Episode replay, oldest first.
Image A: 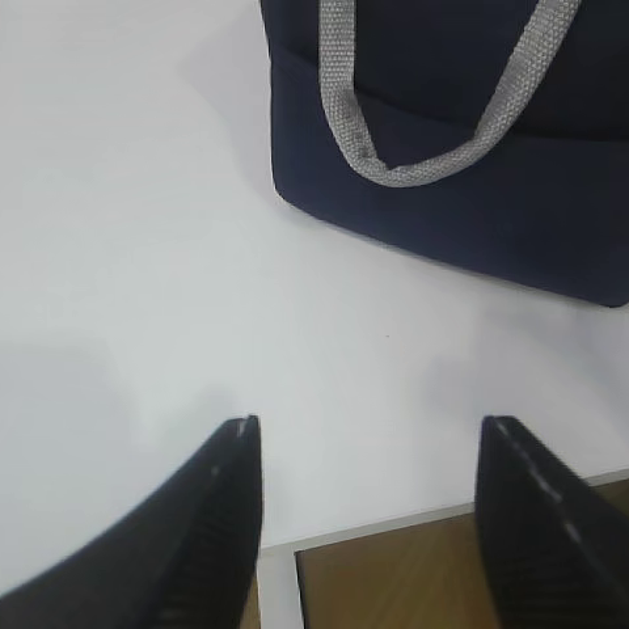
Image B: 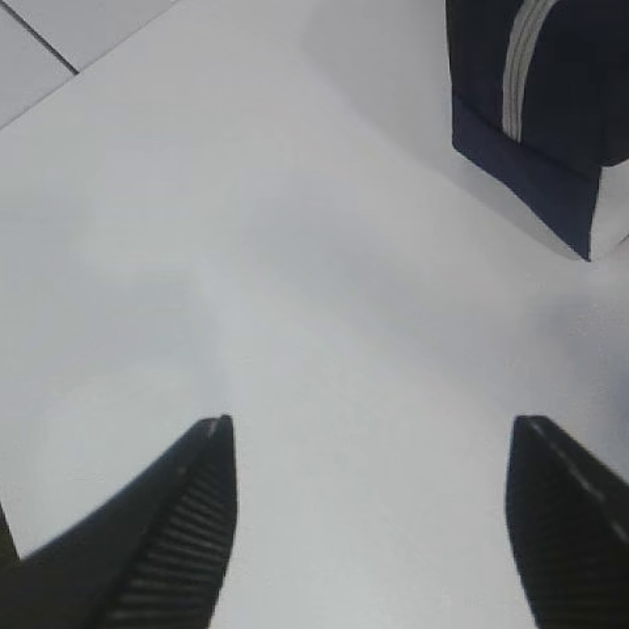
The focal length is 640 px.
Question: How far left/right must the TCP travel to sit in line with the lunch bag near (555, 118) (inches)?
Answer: 3.9 to the right

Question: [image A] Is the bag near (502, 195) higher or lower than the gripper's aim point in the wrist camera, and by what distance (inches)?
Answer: 0.5 up

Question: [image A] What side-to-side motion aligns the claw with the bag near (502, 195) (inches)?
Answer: 2.4 to the right

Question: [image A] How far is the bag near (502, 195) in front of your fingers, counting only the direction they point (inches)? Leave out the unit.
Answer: 7.6

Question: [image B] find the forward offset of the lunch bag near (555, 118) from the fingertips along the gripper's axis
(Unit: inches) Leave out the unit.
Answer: 9.9

